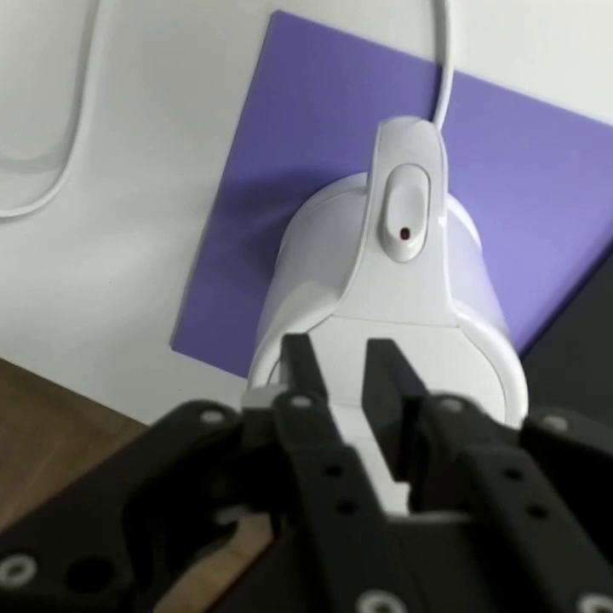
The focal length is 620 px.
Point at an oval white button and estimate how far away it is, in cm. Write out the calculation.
Pixel: (406, 204)
Opposite edges: (402, 261), (408, 165)
Apparent span = sqrt((408 - 402)**2 + (261 - 165)**2) = 96 px
Real span ~ 4.1 cm
Distance = focal length * real span / apparent span = 620 * 4.1 / 96 = 26.5 cm
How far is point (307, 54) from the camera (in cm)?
38.2
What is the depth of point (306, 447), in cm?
10.5
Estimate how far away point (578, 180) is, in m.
0.38
